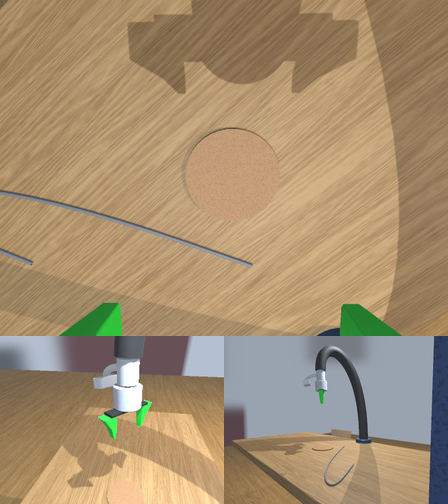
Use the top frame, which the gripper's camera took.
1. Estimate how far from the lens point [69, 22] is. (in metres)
about 0.277 metres
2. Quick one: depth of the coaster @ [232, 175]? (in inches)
about 11.8 inches
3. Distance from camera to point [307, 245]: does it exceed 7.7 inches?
yep
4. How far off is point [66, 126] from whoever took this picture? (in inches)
about 11.8 inches
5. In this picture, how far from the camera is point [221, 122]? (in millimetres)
about 294 millimetres
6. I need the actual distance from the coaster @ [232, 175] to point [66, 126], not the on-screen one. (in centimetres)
about 18.4 centimetres
